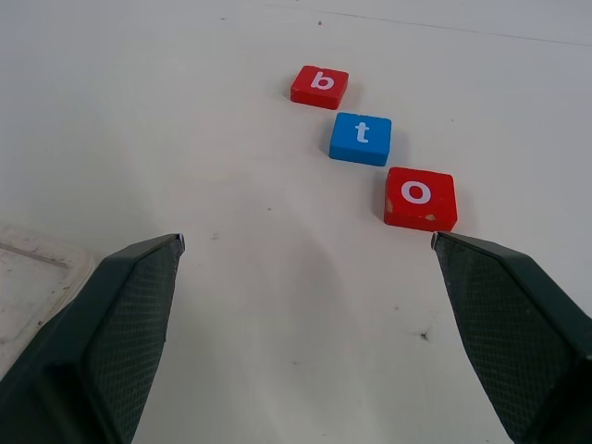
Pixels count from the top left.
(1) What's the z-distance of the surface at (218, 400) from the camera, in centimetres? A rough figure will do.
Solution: 13
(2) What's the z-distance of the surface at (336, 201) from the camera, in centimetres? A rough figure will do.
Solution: 19
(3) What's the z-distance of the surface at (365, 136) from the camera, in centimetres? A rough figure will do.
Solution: 21
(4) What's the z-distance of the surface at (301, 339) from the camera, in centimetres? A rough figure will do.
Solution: 15
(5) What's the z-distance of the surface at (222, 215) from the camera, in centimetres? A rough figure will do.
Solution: 18
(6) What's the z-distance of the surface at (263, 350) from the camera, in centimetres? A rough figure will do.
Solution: 14
